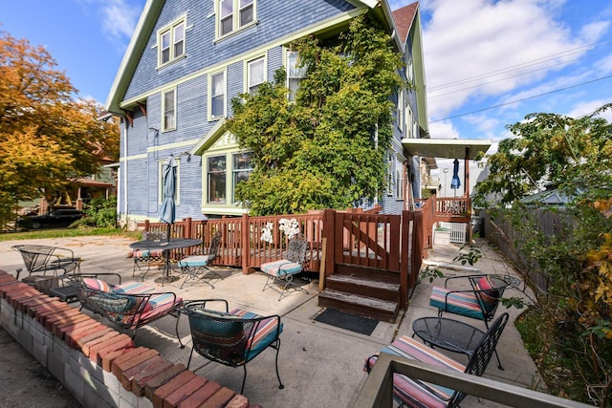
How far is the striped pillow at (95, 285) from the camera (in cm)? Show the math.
Endpoints: (83, 281), (111, 287)
Physical size ≈ 37.6 cm
Apparent size = √((111 − 83)² + (287 − 281)²) = 29 px
Focal length ≈ 280 px
Depth = focal length × physical size ÷ apparent size = 280 × 37.6 ÷ 29 = 363.0 cm
